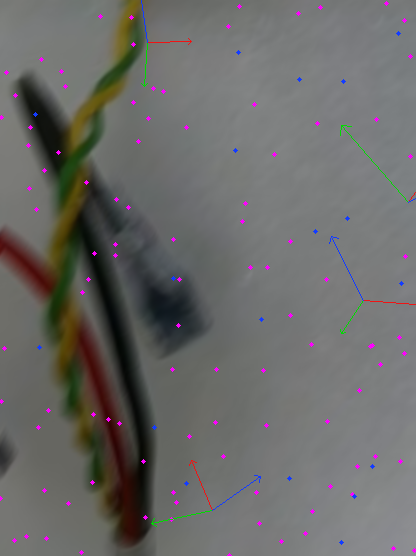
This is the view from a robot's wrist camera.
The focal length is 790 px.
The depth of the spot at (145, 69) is 9.5 centimetres.
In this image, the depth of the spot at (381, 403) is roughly 10.7 centimetres.
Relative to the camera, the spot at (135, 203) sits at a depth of 10.0 centimetres.
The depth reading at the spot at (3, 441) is 11.3 centimetres.
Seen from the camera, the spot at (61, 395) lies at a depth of 11.0 centimetres.
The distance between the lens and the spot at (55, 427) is 11.2 centimetres.
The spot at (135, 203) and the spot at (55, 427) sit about 3.5 centimetres from each other.
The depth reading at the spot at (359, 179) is 9.7 centimetres.
